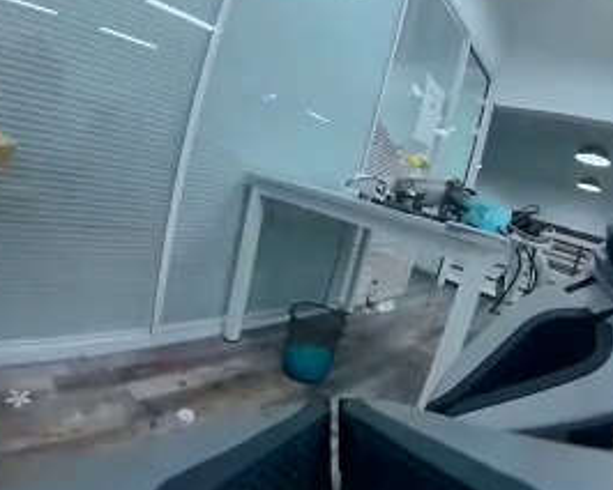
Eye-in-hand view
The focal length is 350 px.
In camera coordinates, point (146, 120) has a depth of 3 ft.
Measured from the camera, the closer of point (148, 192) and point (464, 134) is point (148, 192).
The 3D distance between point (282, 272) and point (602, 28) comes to 13 ft.
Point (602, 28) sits 8 ft from the camera.
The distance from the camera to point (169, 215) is 4 ft.
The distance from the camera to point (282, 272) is 6 ft.
